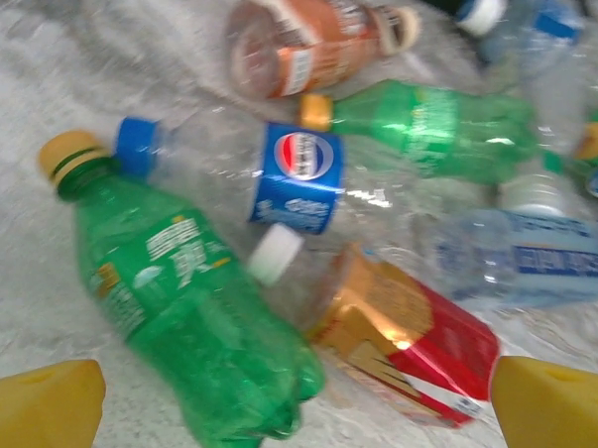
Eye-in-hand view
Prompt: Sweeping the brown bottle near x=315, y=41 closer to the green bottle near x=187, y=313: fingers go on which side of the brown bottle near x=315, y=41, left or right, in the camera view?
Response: right

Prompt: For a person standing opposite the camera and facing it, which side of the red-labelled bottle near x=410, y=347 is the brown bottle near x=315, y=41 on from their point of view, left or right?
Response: right

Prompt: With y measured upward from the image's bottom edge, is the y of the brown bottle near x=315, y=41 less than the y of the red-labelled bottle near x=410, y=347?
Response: no

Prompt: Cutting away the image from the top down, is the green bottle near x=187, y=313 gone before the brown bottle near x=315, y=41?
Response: no

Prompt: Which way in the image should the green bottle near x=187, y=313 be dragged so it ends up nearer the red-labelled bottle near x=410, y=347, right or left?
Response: right

